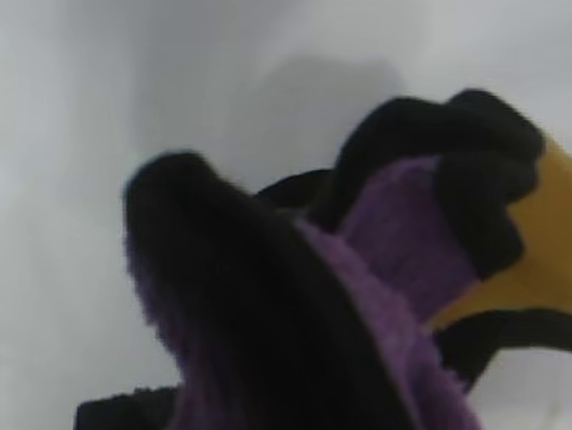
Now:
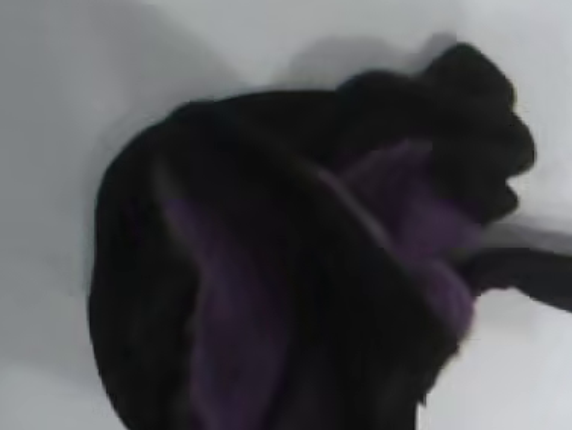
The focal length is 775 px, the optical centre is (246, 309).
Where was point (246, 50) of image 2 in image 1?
out of view
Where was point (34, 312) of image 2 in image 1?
out of view
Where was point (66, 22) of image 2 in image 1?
out of view
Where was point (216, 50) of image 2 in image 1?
out of view
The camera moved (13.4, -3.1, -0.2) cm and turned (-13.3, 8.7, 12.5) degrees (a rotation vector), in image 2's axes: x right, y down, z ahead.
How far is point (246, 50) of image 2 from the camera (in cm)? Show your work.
Match in image 1: out of view, so can't triangulate
Estimated depth ≈ 15.3 cm
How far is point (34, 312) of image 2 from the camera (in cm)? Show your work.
Match in image 1: out of view, so can't triangulate
Estimated depth ≈ 18.5 cm
